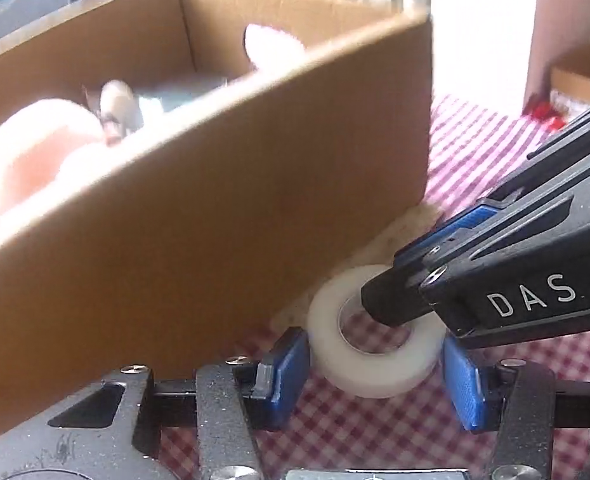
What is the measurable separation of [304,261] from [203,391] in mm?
138

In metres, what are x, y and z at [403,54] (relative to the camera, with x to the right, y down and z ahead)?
(0.048, -0.086, 0.206)

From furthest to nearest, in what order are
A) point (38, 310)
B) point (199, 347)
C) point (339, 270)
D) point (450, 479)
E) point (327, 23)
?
point (327, 23), point (339, 270), point (199, 347), point (38, 310), point (450, 479)

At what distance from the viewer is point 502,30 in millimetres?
900

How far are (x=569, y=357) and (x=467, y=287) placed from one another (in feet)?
0.452

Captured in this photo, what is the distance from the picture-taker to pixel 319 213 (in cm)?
22.1

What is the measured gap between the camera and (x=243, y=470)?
0.067 meters

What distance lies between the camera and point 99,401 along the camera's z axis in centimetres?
9.2

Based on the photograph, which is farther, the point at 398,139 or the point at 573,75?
the point at 573,75

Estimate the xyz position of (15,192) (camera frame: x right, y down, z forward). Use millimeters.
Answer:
(-175, -28, 259)

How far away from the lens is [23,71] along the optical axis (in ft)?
1.071

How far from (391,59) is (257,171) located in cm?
8.2

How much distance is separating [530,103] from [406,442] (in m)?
1.016

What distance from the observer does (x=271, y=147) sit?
0.182 m

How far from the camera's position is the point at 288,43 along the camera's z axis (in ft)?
1.107

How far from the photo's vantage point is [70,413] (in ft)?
0.279

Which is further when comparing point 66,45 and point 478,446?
point 66,45
